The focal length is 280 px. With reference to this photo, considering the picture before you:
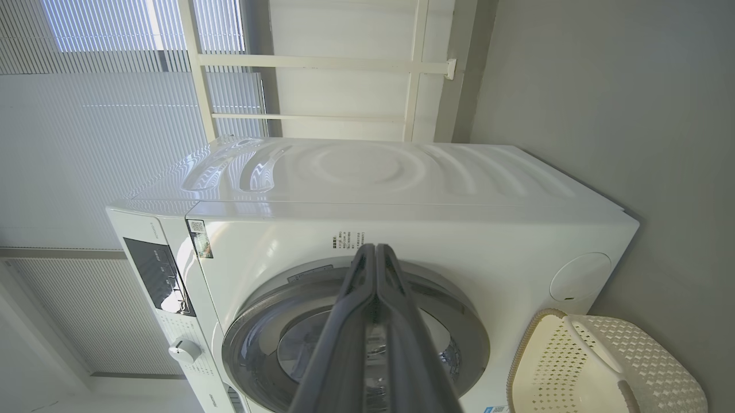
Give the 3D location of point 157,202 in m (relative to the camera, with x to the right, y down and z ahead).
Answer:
(-0.299, -0.005, 0.390)

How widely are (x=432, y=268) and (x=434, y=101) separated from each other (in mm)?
808

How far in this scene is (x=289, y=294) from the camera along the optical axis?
15.00 inches

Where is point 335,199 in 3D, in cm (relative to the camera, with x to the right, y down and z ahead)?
(-4.8, -0.8, 41.5)

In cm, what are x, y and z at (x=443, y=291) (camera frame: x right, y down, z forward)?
(10.3, 11.8, 38.0)

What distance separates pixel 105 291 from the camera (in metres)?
1.395

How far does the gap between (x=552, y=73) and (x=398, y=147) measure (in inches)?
14.23

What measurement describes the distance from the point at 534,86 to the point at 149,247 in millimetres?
819

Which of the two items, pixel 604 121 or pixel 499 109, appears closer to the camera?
pixel 604 121

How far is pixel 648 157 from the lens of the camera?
0.391m

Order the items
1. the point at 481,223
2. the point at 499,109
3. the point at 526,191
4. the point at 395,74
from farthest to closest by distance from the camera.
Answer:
the point at 395,74, the point at 499,109, the point at 526,191, the point at 481,223

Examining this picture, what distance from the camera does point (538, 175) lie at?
1.713ft

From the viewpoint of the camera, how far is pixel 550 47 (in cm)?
58.9

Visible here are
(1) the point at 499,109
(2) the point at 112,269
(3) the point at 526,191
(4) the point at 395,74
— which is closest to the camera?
(3) the point at 526,191

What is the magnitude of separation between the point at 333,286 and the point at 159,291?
0.286 m

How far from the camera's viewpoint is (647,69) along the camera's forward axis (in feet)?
1.271

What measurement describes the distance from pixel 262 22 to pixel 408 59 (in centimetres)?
51.3

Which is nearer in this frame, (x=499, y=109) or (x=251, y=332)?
(x=251, y=332)

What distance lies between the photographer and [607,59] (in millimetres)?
454

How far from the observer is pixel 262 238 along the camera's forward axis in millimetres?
380

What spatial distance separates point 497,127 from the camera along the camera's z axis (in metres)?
0.799

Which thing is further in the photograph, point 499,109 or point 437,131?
point 437,131

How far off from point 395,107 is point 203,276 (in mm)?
861
